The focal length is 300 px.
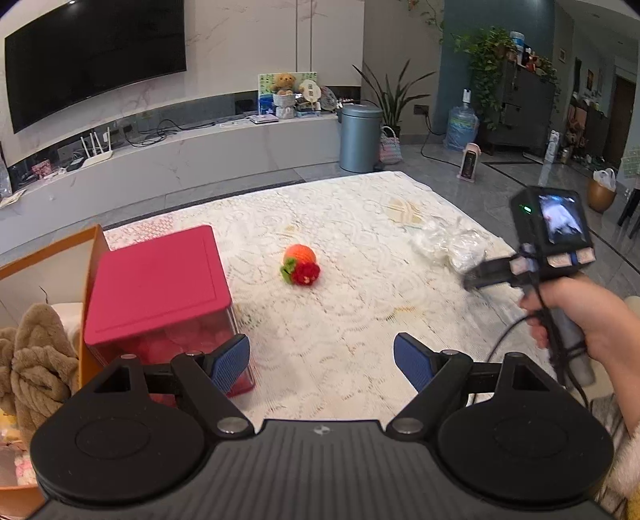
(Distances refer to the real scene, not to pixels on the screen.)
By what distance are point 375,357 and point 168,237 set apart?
0.232m

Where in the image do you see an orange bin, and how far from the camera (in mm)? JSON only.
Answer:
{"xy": [92, 256], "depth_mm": 231}

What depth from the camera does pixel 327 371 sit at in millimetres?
281

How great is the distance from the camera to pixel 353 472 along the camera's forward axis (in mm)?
49

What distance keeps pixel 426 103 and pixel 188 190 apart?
1.948 m

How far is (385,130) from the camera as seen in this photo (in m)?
1.806

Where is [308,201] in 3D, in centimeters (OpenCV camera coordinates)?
(-2.5, -12.7, 55.1)

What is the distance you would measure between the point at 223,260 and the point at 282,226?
117mm

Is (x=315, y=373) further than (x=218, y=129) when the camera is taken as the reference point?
No

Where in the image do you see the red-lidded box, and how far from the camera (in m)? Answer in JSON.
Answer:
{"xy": [160, 288], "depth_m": 0.198}

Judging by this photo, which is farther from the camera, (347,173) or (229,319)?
(347,173)

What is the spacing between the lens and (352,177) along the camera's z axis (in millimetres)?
643

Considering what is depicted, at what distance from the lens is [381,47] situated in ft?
5.495

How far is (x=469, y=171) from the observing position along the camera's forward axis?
166.5 cm

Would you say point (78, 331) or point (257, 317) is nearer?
point (78, 331)

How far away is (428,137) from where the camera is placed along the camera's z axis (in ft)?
7.599

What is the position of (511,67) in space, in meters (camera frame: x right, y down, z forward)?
(1.662, -1.763, 1.778)

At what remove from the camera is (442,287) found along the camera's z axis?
37.2 centimetres

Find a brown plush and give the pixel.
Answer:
(36,360)

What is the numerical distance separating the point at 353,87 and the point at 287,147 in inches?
28.04
